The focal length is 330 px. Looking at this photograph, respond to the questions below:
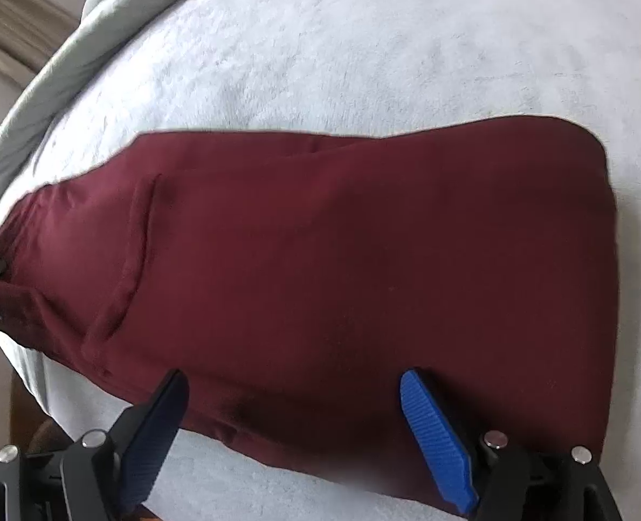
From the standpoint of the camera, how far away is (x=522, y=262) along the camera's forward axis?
0.12 m

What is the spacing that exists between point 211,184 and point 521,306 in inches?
7.17

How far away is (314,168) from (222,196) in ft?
0.19

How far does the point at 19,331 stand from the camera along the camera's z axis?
256 mm

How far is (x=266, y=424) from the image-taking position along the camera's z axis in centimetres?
14.2

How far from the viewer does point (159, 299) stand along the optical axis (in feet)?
0.62

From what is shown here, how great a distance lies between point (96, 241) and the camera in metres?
0.23

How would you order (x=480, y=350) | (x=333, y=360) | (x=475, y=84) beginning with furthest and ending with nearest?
(x=475, y=84)
(x=333, y=360)
(x=480, y=350)

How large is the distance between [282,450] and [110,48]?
0.83 meters

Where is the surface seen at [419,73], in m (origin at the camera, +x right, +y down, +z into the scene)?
(0.073, -0.137, 0.209)

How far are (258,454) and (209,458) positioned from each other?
0.04 m

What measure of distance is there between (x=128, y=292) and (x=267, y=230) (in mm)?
114

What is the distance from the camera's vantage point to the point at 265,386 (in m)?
0.15

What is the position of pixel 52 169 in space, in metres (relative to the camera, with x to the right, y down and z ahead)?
(-0.456, -0.174, 0.426)

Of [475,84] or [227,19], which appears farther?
[227,19]

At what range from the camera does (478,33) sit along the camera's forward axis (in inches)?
8.00

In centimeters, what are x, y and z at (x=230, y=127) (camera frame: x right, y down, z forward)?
(-7.4, -11.5, 26.2)

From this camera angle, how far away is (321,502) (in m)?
0.14

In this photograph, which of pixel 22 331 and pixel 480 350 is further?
pixel 22 331

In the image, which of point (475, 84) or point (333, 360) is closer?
point (333, 360)

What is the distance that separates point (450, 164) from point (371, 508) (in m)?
0.17

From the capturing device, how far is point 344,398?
0.14m

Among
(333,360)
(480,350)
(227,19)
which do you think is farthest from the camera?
(227,19)
